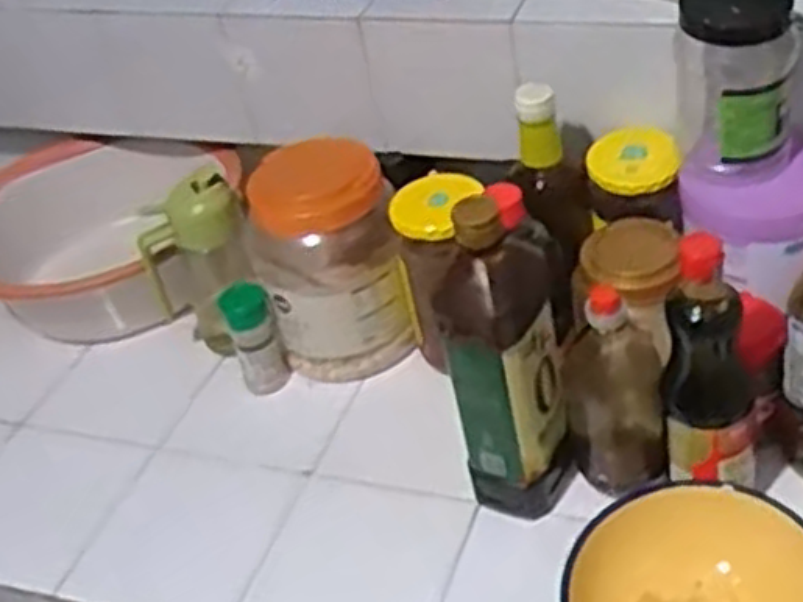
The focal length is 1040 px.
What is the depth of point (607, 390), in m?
0.764
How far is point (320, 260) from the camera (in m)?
0.892
